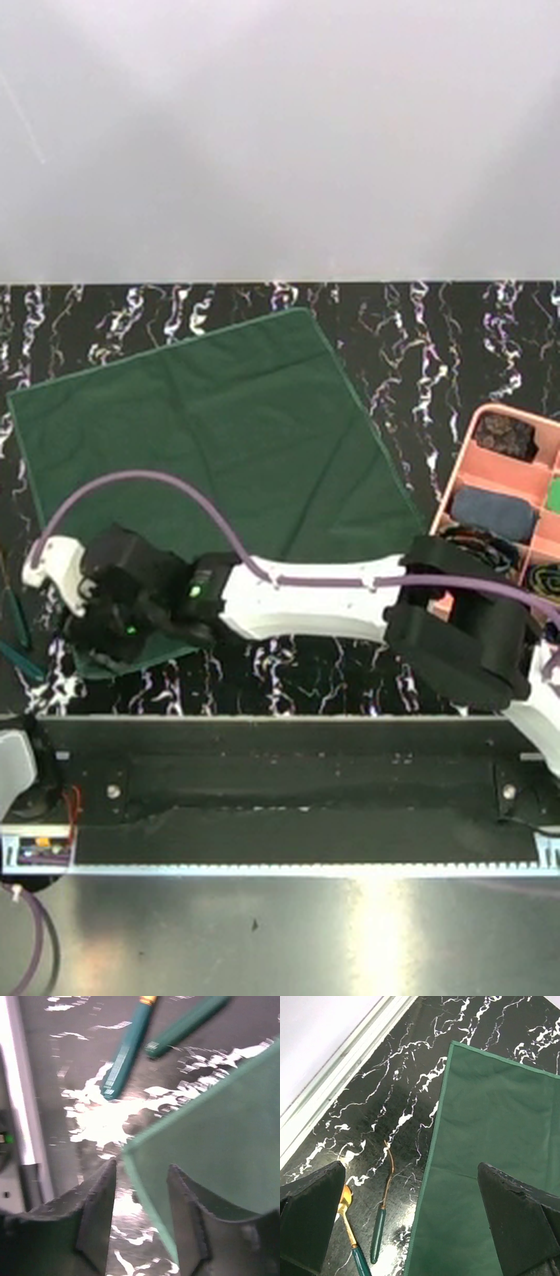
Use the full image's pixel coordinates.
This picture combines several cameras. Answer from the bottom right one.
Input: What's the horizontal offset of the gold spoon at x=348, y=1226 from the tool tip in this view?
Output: left 101 millimetres
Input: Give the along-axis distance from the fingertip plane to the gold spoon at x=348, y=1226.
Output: 38 millimetres
